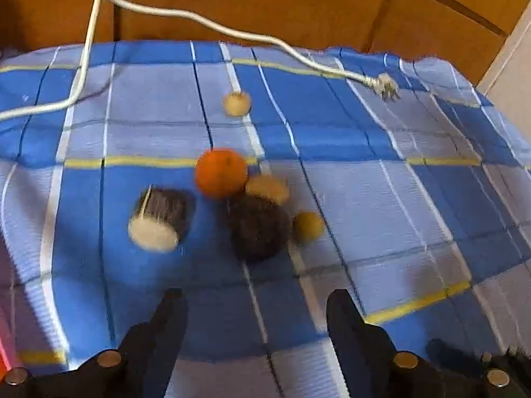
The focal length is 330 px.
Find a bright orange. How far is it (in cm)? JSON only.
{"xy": [221, 170], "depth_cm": 22.4}
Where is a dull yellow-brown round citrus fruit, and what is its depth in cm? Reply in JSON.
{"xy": [268, 187], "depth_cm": 23.5}
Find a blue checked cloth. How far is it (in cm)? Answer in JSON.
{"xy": [455, 240], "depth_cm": 28.3}
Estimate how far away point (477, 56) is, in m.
0.534
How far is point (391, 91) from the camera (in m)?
0.402
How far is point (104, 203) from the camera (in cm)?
21.3
